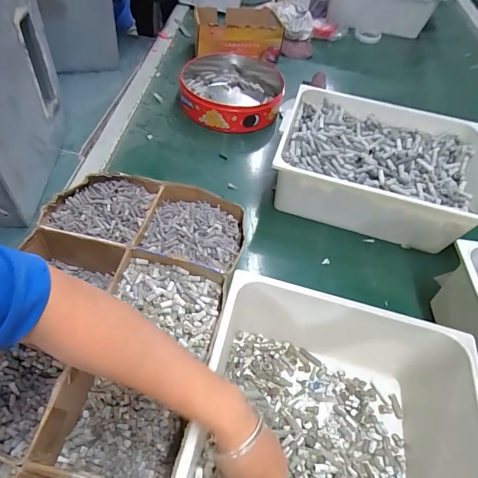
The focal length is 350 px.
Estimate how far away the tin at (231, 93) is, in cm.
87.0
